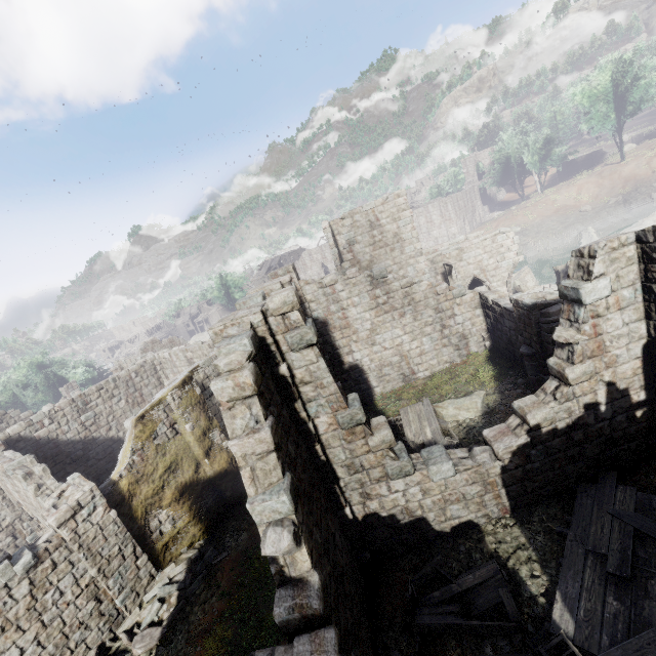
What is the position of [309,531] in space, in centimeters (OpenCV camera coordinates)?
(-35, 378, 609)

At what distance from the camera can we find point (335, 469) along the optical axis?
873 centimetres

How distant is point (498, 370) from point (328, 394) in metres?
10.7

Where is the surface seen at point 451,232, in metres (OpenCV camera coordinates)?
(17.03, -13.21, 45.22)

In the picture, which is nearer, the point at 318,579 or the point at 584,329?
the point at 318,579

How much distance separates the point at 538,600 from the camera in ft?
23.7

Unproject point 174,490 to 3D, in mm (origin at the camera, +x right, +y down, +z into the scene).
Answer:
(-6081, 6447, 13016)

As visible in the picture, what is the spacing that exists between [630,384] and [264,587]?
12069 millimetres

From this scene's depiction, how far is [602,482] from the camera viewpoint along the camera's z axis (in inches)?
344

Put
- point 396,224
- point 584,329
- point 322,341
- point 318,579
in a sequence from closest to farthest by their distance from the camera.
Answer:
point 318,579, point 584,329, point 322,341, point 396,224

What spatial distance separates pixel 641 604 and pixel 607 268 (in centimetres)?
683

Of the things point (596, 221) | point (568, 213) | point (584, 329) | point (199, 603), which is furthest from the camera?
point (568, 213)

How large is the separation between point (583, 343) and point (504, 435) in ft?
9.96

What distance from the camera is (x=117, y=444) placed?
20.3m

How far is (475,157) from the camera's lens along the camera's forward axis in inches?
2596

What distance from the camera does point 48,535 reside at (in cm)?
1020

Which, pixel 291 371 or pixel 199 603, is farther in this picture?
pixel 199 603

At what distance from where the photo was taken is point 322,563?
6168 mm

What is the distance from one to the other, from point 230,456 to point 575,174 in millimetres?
61887

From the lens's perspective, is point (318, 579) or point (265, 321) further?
point (265, 321)

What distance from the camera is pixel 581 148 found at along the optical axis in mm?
71875

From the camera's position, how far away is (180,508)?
43.0ft

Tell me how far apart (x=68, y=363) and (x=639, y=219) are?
87296 mm
